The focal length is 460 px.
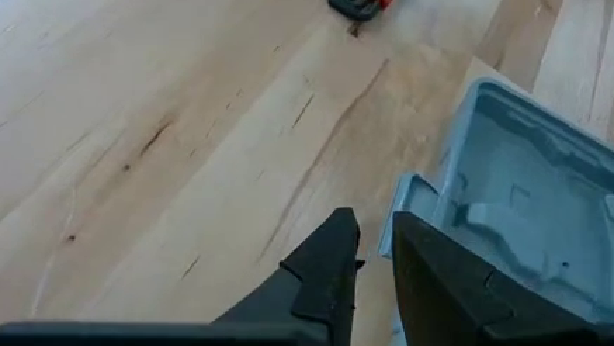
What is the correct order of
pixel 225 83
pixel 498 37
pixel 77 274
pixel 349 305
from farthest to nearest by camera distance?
pixel 498 37 → pixel 225 83 → pixel 77 274 → pixel 349 305

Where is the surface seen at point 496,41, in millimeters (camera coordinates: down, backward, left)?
(-88, -293, -127)

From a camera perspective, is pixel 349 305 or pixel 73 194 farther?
pixel 73 194

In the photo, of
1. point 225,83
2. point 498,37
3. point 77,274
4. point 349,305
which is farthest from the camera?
point 498,37

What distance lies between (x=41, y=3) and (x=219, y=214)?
0.430 feet

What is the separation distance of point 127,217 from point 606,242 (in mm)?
229

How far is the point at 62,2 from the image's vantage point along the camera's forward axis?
0.710 feet

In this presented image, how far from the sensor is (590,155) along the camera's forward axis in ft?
0.797

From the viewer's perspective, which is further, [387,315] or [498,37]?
[498,37]

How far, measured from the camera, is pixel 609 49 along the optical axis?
326 mm

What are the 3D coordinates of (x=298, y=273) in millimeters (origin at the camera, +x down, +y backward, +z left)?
(16, -73, 1)

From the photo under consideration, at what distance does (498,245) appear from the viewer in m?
0.209

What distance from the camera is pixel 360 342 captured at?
0.616ft

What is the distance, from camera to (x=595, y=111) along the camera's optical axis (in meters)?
0.291

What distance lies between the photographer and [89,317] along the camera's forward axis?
166mm

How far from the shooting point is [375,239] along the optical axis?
0.209 meters

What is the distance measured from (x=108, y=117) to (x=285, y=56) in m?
0.092

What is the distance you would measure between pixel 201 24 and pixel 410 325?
0.633ft

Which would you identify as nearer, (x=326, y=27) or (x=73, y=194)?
(x=73, y=194)

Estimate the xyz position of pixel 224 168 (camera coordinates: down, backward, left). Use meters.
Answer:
(-0.002, -0.204, 0.036)

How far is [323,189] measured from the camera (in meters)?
0.213

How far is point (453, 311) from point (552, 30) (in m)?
0.321
